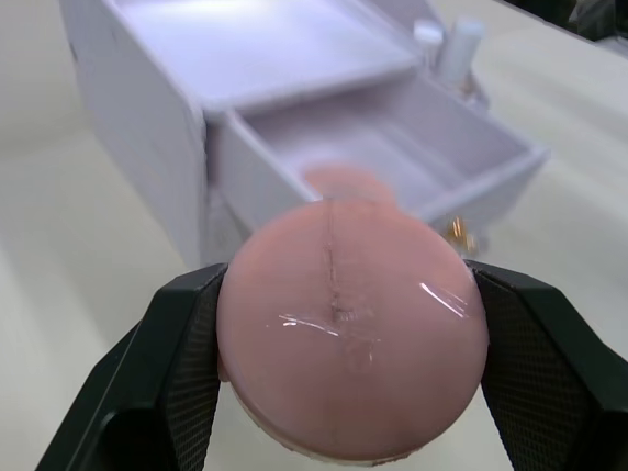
Looking through the camera, point 383,70 is about 10.2 in away.
Looking through the camera, point 391,410 is about 2.8 in away.
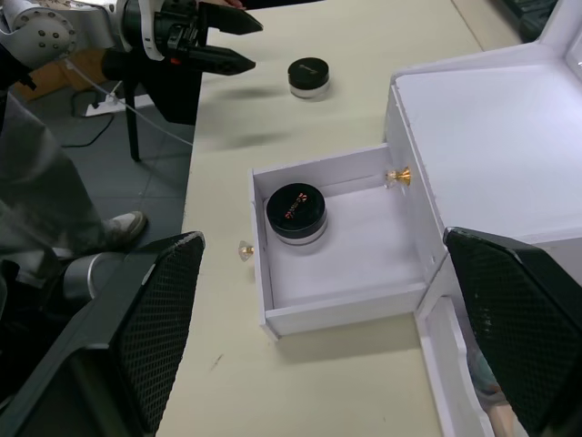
Looking through the camera, point 326,309 is about 10.0 in away.
Looking through the camera, point 169,269 is about 3.1 in away.
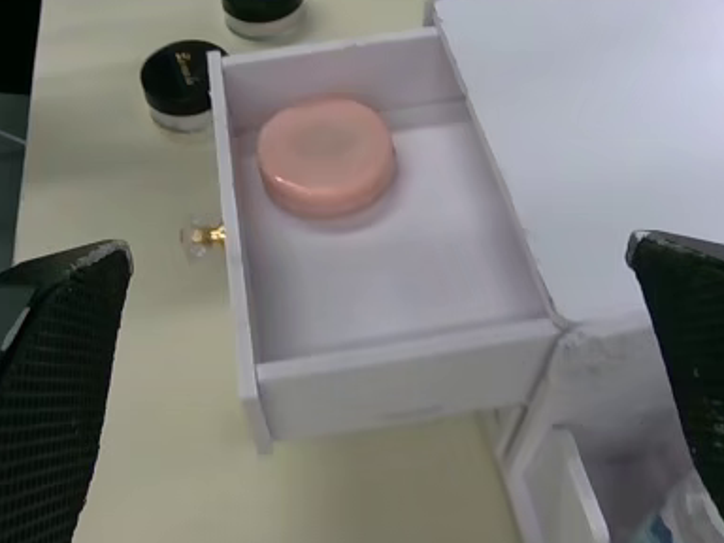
Looking through the camera, point 696,85 is about 10.6 in away.
Looking through the camera, point 340,511 is about 12.0 in away.
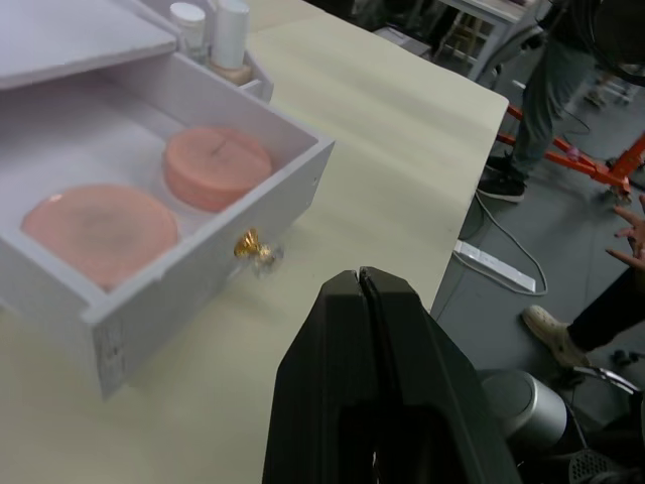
Looking through the camera, point 536,411 is about 14.1 in away.
Looking through the camera, point 432,219 is about 15.1 in away.
